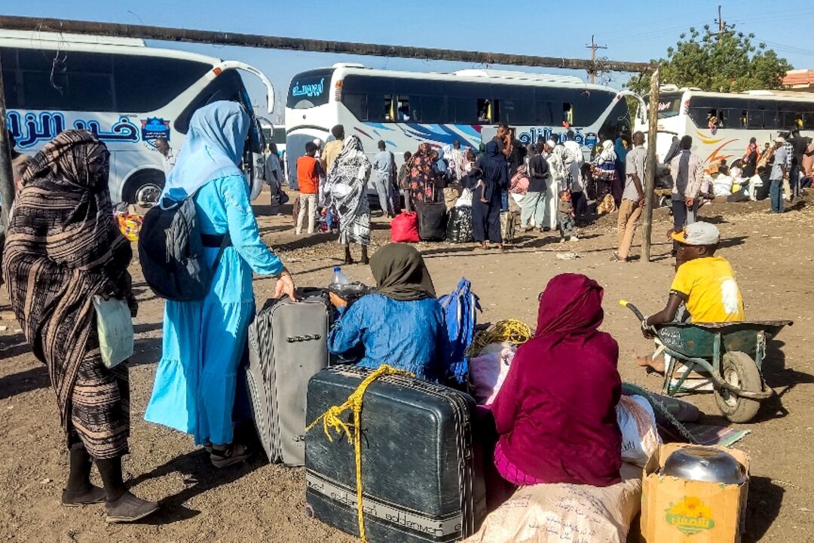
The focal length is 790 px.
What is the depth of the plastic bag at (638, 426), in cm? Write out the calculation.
Edge pixels: (635, 394), (643, 467)
Real span ~ 34.8 cm
Span in the image = sqrt((643 - 635)**2 + (467 - 394)**2) = 73 px
Depth = focal length * real span / span in the image = 790 * 34.8 / 73 = 376.6 cm
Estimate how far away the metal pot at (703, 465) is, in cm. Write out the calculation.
Edge pixels: (661, 468), (746, 476)
Real span ~ 35.9 cm
Span in the image = sqrt((746 - 661)**2 + (476 - 468)**2) = 85 px
Depth = focal length * real span / span in the image = 790 * 35.9 / 85 = 333.7 cm
